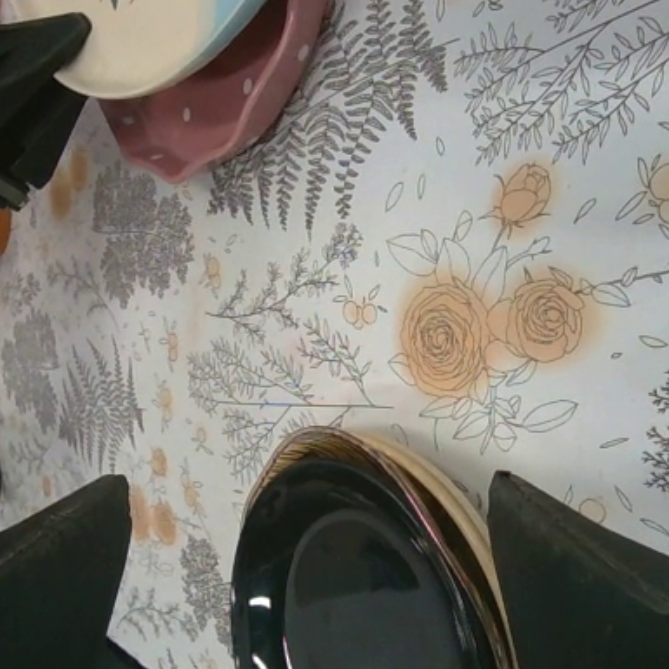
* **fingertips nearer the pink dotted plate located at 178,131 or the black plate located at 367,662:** black plate
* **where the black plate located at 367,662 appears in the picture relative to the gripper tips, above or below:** below
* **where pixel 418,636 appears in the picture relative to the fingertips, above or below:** below
